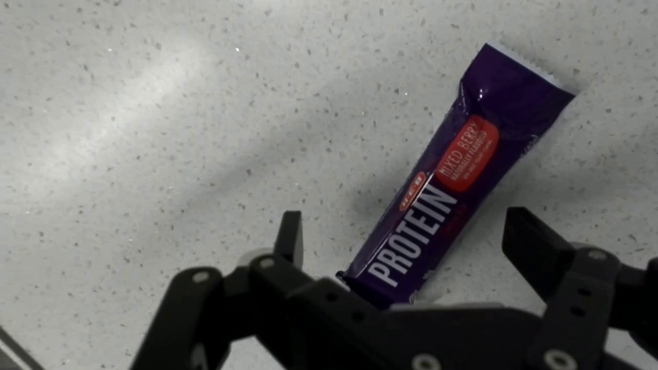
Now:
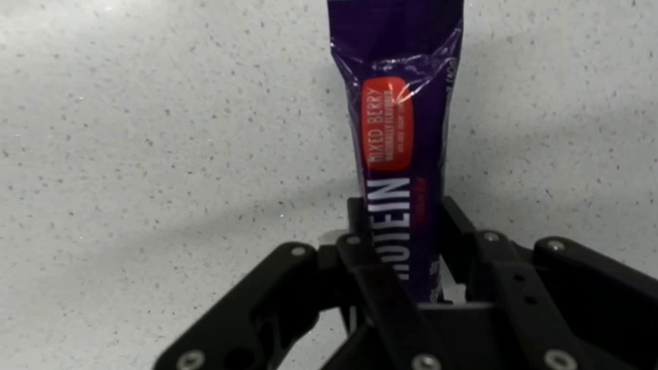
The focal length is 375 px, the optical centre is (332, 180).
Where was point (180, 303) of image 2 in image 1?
hidden
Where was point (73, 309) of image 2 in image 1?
out of view
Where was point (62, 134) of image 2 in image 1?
[166, 226]
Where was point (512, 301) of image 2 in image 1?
on the gripper
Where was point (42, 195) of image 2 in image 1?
hidden
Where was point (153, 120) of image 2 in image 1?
[238, 184]
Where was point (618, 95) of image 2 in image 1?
out of view
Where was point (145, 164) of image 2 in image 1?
[245, 228]
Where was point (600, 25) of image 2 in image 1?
out of view
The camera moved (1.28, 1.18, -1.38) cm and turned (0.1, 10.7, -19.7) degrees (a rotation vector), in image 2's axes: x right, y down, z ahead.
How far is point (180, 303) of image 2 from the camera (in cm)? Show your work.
Match in image 1: hidden, so can't triangulate
Depth: about 23.6 cm
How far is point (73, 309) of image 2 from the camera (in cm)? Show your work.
Match in image 1: out of view, so can't triangulate
Depth: about 23.6 cm
